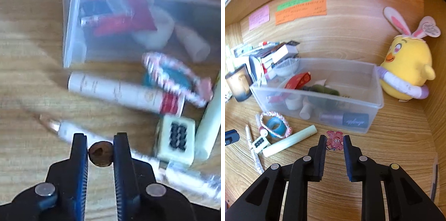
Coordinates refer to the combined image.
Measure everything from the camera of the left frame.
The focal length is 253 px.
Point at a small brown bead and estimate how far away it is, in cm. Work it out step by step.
Location: (100, 154)
Edge pixels: (100, 141), (101, 167)
Apparent size = √((101 − 100)² + (167 − 141)²) = 26 px
True size ≈ 1.2 cm
Distance = focal length × true size ÷ apparent size = 253 × 1.2 ÷ 26 = 11.7 cm
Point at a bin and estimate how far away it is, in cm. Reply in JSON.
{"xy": [168, 17], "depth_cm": 18.8}
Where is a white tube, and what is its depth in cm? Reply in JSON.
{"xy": [122, 92], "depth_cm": 17.3}
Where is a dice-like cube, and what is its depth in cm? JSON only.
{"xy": [176, 141], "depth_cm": 15.7}
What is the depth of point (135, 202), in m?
0.071
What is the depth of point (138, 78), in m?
0.215
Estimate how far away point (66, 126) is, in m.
0.158
